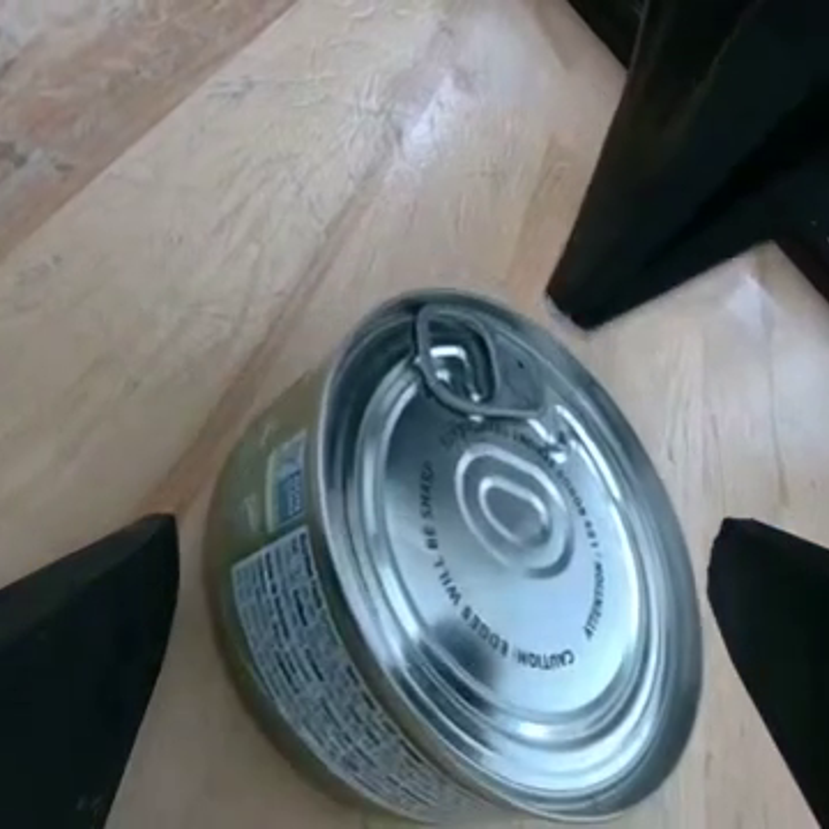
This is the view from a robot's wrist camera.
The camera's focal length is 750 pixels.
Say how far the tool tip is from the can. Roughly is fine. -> 1 centimetre.
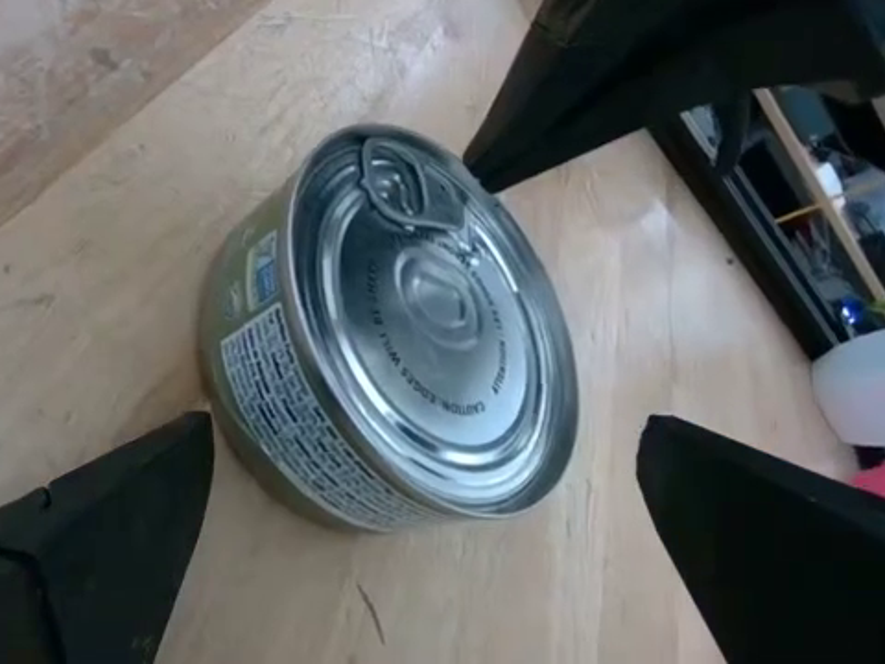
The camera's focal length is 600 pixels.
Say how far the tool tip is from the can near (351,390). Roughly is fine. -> 2 centimetres.
